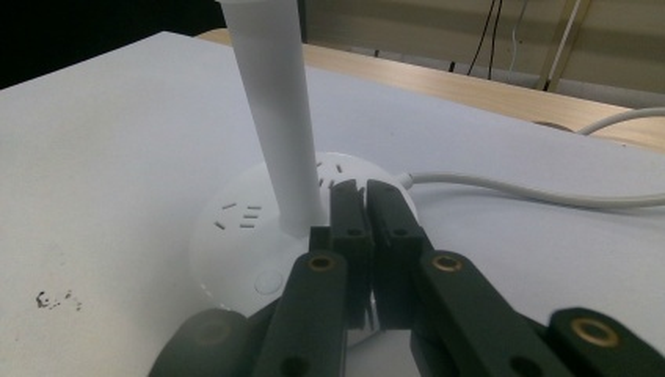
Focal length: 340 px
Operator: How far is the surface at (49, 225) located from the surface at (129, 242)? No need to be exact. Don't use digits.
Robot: Seven centimetres
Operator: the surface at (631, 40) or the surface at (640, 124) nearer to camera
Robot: The surface at (640, 124)
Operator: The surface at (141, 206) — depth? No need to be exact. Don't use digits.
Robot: Twenty-three centimetres
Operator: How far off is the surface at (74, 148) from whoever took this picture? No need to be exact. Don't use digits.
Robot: Twenty-nine centimetres
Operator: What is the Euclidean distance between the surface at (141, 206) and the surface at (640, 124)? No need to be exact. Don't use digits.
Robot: Forty centimetres
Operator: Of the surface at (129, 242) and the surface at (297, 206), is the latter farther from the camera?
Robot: No
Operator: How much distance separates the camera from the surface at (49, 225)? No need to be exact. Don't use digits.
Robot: Twenty-two centimetres
